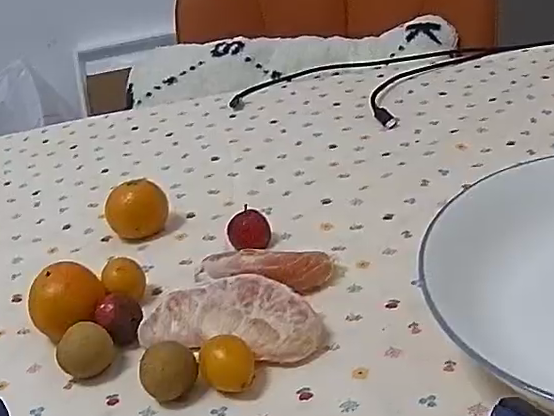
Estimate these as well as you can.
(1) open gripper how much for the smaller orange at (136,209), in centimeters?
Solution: My estimate is 4.1 centimeters.
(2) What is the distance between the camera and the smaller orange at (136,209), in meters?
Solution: Somewhere near 0.457 meters.
